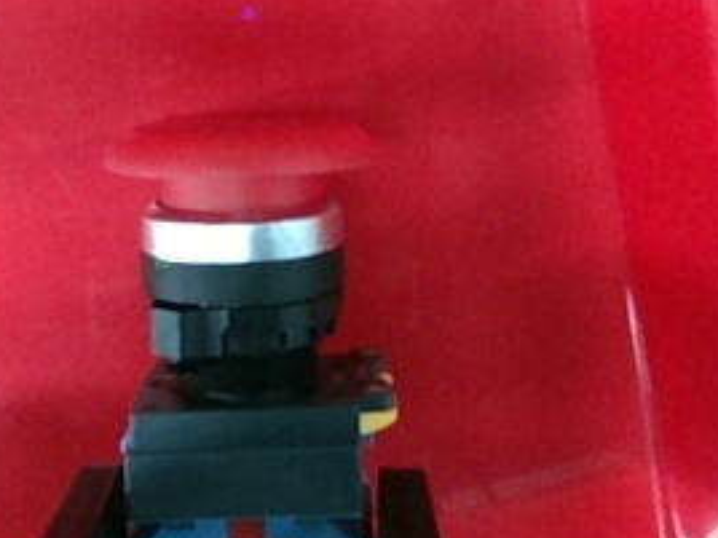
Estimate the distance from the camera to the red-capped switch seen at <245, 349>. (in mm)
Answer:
~140 millimeters
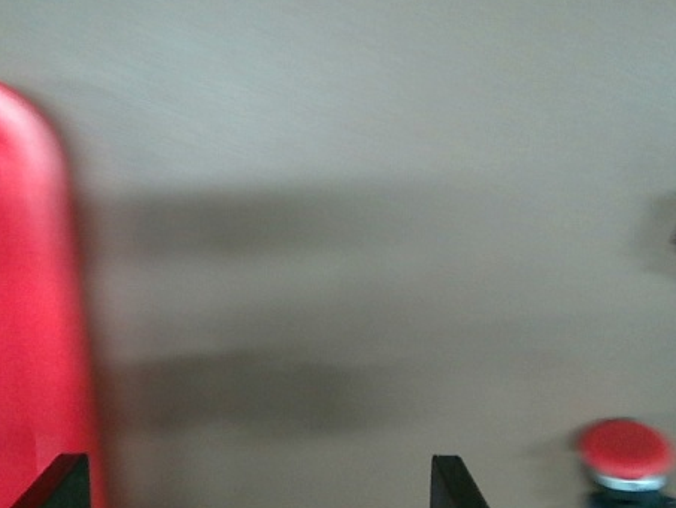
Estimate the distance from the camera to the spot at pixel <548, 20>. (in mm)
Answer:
~261 millimeters
